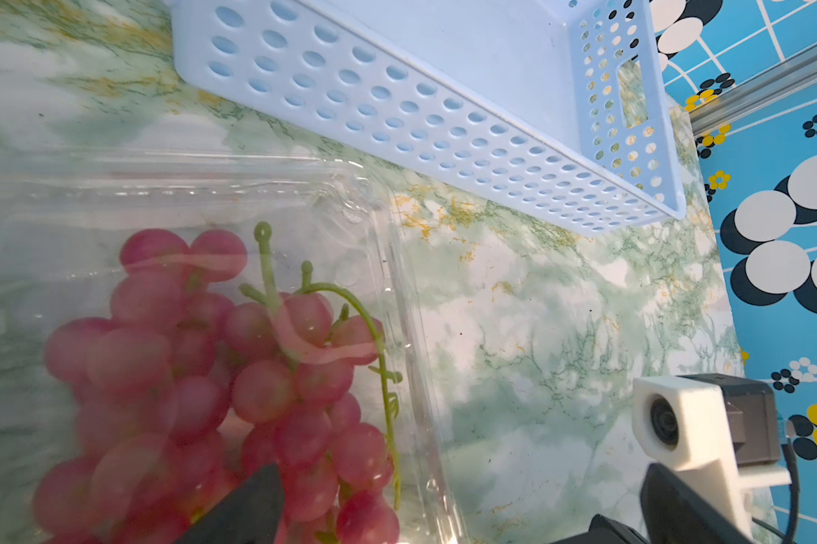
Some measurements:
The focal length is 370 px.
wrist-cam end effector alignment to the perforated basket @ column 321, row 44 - 5.1 centimetres left; 9.8 centimetres up
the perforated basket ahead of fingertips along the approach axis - 10.1 centimetres
